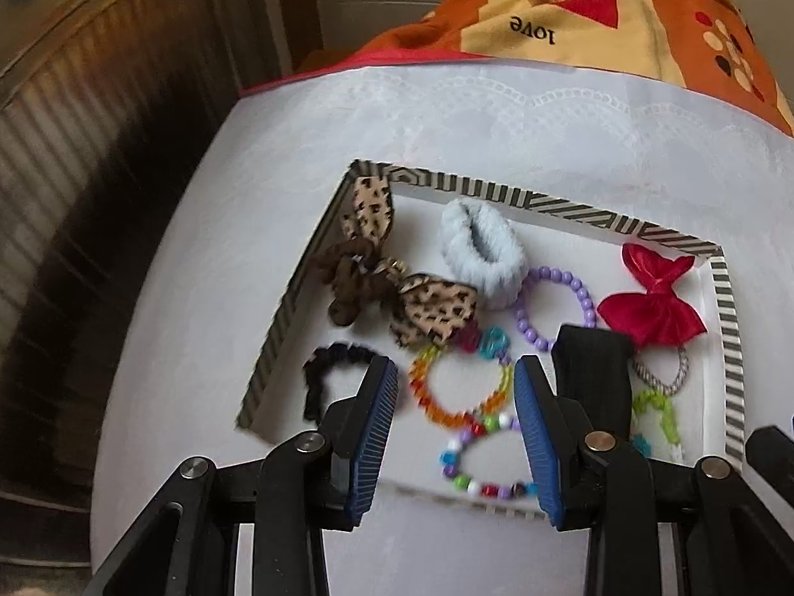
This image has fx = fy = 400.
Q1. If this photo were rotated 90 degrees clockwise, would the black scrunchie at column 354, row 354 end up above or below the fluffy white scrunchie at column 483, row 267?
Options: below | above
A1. above

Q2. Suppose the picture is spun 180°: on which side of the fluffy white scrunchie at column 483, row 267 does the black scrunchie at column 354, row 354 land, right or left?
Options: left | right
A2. right

